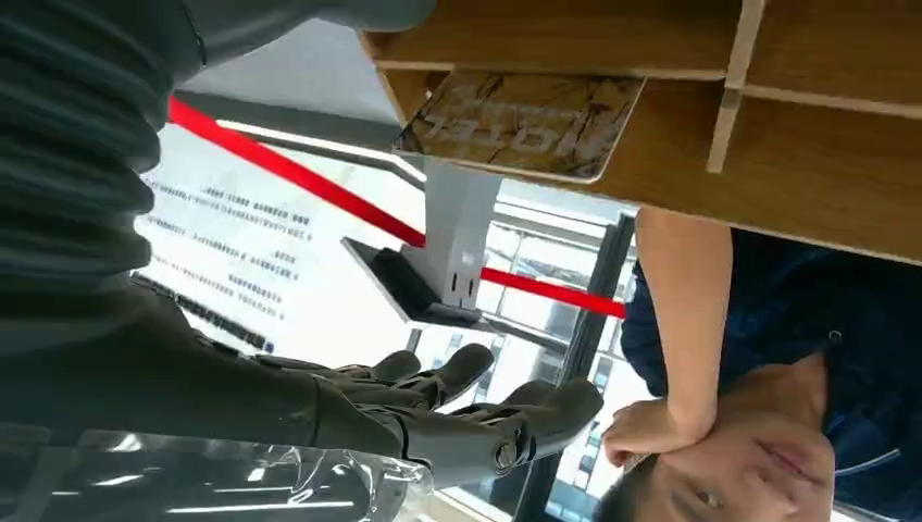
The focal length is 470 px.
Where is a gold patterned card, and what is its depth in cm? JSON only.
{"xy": [516, 124], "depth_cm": 11.5}
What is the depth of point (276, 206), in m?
3.236
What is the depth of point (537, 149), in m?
0.108
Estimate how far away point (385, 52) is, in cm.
14.6
